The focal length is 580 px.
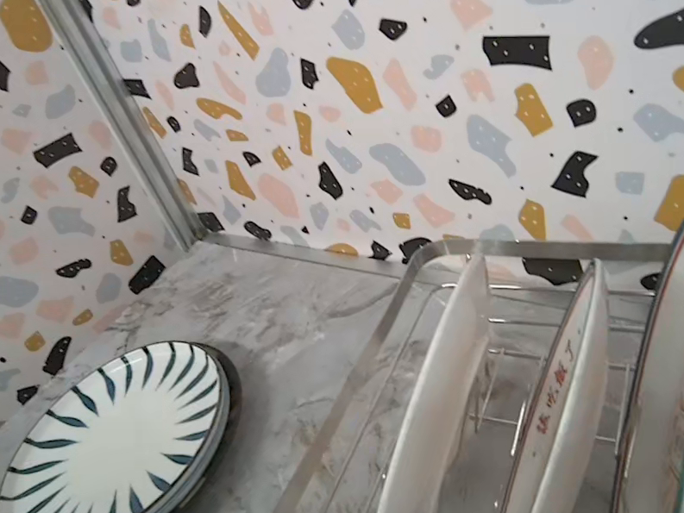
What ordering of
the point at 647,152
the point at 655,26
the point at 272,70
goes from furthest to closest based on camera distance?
the point at 272,70
the point at 647,152
the point at 655,26

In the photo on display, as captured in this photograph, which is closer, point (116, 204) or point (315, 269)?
point (315, 269)

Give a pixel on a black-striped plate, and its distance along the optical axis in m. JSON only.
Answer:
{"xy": [114, 456], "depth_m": 0.504}

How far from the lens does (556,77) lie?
1.402ft

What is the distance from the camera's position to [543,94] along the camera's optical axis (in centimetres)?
44.1

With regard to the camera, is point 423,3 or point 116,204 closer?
point 423,3

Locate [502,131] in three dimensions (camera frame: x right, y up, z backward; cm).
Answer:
(13.5, 9.8, -48.1)

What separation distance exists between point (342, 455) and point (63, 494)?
0.235 meters

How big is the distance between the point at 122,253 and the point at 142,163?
4.67 inches

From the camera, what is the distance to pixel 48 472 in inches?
20.10

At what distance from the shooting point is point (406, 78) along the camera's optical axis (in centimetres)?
50.6

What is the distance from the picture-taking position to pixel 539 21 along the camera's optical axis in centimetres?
41.1

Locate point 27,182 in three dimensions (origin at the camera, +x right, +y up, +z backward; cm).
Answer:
(-37.0, 8.1, -70.6)

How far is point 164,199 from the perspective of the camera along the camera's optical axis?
823 millimetres

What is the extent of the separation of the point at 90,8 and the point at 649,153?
62.3 cm

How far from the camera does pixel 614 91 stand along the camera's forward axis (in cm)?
40.8

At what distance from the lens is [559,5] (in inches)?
15.64

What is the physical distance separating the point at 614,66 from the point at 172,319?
0.520 metres
